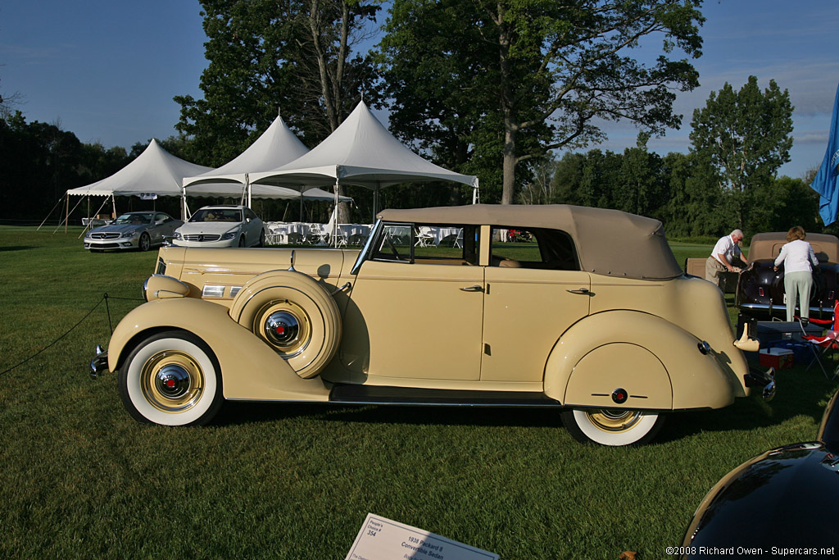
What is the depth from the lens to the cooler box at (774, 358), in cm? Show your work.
Edges: (759, 359), (793, 359)
Actual size parallel to the image plane ~ 38.1 cm
Size in the image = 793 - 759 = 34 px
Focal length ~ 580 px
Depth = focal length * actual size / size in the image = 580 * 38.1 / 34 = 649.9 cm
